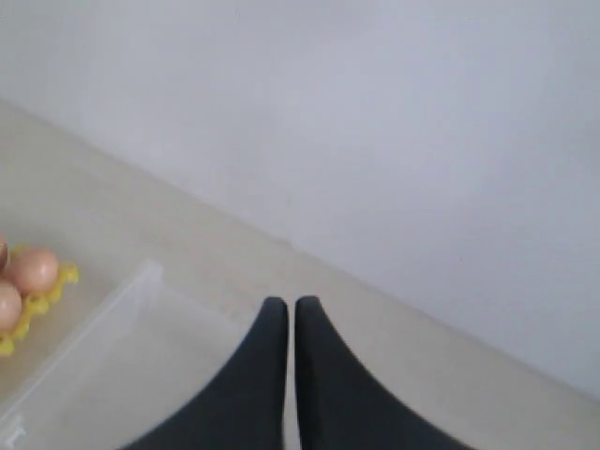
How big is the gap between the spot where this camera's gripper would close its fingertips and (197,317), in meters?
0.39

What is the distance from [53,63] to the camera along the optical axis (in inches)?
25.41

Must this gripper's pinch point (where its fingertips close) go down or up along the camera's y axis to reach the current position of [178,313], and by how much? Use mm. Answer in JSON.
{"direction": "down", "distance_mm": 83}

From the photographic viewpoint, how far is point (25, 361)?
442 mm

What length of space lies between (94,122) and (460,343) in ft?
1.94

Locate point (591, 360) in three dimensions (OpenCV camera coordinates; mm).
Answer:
(350, 185, 557)

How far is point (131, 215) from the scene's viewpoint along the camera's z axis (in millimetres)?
628

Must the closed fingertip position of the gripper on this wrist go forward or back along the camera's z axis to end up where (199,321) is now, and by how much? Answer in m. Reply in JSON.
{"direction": "forward", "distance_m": 0.365}

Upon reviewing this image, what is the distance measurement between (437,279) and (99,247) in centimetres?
42.0

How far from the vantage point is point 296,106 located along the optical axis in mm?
531

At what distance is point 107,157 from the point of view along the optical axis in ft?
2.30

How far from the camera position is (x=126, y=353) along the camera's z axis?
475 mm

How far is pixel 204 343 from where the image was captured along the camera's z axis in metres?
0.50

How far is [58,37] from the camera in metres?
0.62

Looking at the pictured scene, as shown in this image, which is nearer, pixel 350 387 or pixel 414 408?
pixel 350 387

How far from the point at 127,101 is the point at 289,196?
256mm

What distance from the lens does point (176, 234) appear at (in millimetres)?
621

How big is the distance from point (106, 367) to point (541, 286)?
47.6cm

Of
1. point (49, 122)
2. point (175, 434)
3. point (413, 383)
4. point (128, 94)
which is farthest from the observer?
point (49, 122)

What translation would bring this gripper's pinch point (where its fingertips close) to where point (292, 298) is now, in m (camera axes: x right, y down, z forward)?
(-0.007, 0.086, 0.467)

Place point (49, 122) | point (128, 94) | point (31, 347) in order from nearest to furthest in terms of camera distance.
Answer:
point (31, 347)
point (128, 94)
point (49, 122)

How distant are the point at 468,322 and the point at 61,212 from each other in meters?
0.54

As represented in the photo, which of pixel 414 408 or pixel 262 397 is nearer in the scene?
pixel 262 397

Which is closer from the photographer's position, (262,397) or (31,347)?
(262,397)

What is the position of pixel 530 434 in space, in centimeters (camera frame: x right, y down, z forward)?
(26.0, 25.7, 52.4)

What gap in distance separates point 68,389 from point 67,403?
0.51 inches

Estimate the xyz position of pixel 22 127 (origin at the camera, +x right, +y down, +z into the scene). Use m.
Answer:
(-0.420, -0.119, 0.711)
